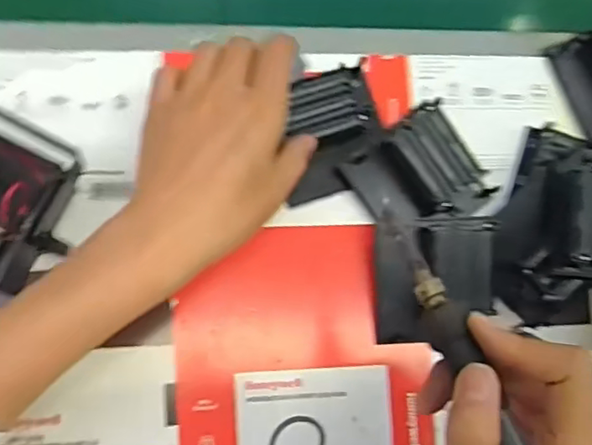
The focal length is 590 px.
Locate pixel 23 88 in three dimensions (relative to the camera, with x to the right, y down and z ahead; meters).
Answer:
(-0.173, -0.082, 0.384)

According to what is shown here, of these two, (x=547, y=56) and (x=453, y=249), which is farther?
(x=547, y=56)

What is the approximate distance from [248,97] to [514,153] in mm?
206

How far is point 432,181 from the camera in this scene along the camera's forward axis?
15.55 inches

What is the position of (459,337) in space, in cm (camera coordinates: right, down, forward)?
(7.2, 5.2, 26.2)

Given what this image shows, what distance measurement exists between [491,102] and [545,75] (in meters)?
0.05

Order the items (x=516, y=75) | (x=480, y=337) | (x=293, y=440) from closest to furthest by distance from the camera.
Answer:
(x=480, y=337), (x=293, y=440), (x=516, y=75)

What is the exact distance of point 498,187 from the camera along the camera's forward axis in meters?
0.41

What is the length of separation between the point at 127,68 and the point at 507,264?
0.28 m

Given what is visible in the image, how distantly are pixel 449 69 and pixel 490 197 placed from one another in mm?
93

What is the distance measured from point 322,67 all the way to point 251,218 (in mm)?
142

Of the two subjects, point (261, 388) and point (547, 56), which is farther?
point (547, 56)

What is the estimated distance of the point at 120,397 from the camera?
0.35 m

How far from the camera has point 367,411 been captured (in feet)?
1.23

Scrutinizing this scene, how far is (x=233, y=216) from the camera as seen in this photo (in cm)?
30.2

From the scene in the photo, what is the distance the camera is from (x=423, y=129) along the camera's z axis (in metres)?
0.40

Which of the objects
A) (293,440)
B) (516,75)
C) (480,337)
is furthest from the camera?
(516,75)

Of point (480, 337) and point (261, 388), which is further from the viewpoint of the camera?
point (261, 388)

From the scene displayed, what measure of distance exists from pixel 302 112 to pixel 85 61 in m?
0.14

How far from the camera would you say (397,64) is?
433 mm

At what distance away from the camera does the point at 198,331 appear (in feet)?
1.19

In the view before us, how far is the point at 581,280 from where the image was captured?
38.4 cm

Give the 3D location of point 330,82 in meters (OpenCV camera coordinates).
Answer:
(0.021, -0.087, 0.407)
